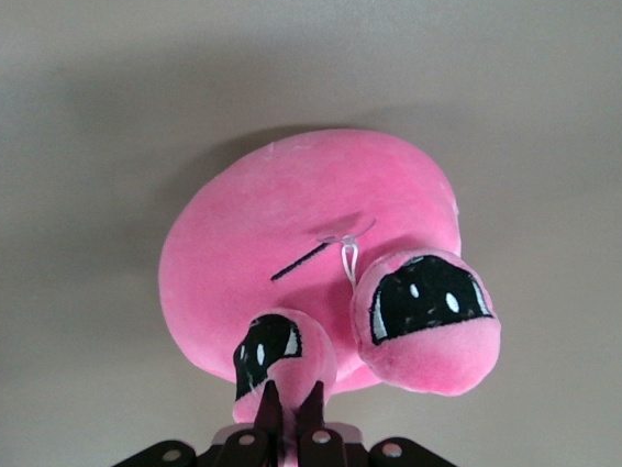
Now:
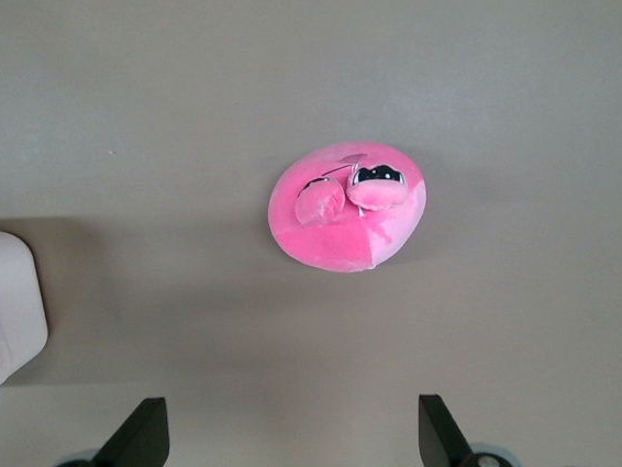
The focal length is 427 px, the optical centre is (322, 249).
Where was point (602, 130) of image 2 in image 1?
out of view
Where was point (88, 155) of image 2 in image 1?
out of view
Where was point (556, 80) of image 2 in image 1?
out of view
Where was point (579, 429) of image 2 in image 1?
[615, 443]
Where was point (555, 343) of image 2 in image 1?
[600, 364]
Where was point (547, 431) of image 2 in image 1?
[578, 450]
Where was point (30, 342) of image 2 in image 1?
out of view
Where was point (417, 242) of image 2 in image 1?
hidden
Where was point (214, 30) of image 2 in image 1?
out of view
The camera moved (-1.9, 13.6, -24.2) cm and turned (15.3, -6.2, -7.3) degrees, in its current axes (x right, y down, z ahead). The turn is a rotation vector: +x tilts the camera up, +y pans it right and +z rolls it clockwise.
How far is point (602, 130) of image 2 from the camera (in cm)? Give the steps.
Match in image 1: out of view, so can't triangulate
Estimated depth ≈ 54.0 cm
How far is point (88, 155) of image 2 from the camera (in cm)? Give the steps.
Match in image 1: out of view, so can't triangulate
Estimated depth ≈ 58.3 cm
